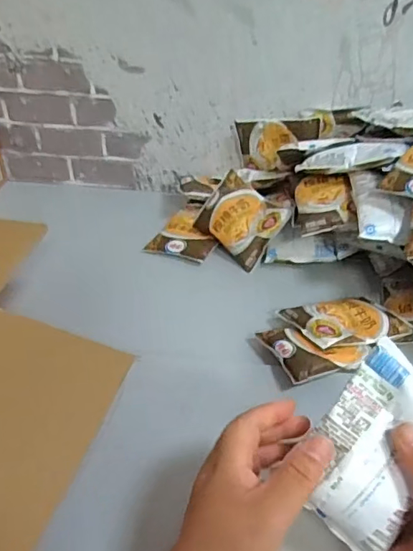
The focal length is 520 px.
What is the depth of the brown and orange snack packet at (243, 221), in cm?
72.3
